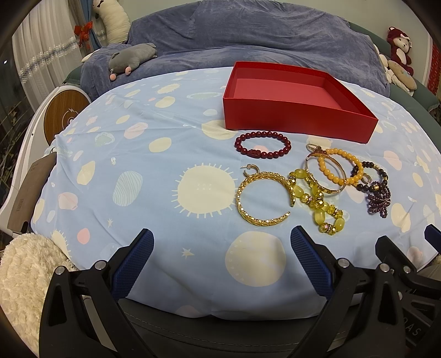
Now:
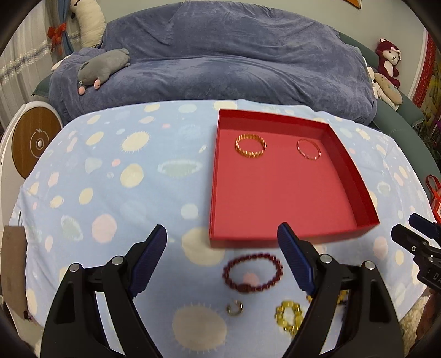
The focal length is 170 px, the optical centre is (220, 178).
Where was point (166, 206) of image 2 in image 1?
[192, 111]
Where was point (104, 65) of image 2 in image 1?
[134, 54]
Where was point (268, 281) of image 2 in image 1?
[278, 152]
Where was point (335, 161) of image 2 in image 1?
[335, 97]
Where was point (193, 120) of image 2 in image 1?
[216, 76]
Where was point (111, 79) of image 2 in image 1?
[141, 67]
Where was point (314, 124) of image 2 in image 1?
[316, 72]
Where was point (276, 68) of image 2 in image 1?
[290, 54]
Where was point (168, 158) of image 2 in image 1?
[195, 92]
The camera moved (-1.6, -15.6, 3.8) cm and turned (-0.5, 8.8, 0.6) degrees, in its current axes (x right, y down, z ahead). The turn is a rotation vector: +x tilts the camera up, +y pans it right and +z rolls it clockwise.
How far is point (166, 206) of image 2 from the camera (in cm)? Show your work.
Match in image 1: (192, 111)
Lens distortion: too large to triangulate
Depth by eye ≈ 22.5 cm
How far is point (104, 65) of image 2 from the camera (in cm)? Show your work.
Match in image 1: (134, 54)
Lens distortion: too large to triangulate
Depth by eye ≈ 65.8 cm
